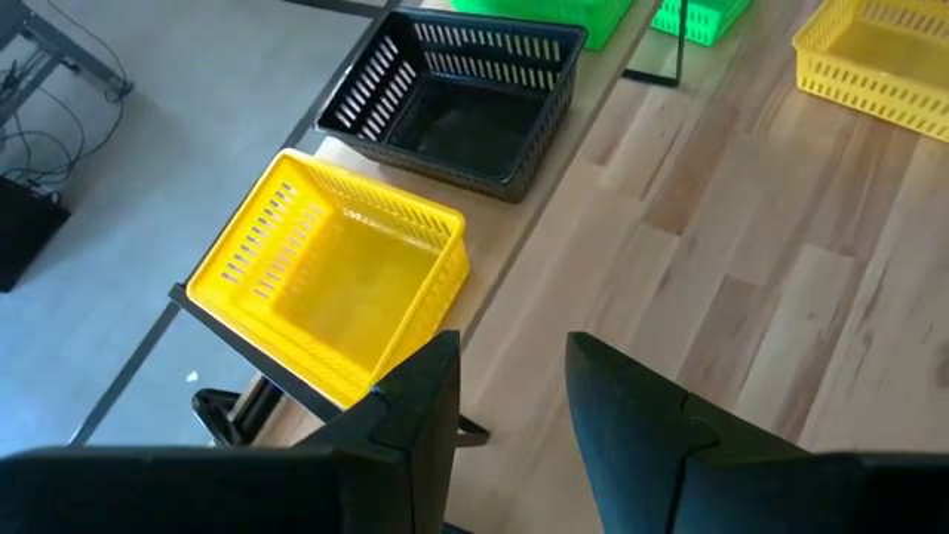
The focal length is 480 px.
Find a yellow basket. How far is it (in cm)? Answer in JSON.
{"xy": [331, 275], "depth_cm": 34.8}
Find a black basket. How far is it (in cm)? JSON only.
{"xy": [450, 103], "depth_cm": 38.2}
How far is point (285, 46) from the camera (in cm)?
223.1
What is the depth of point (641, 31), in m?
0.342
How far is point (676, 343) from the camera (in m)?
0.390
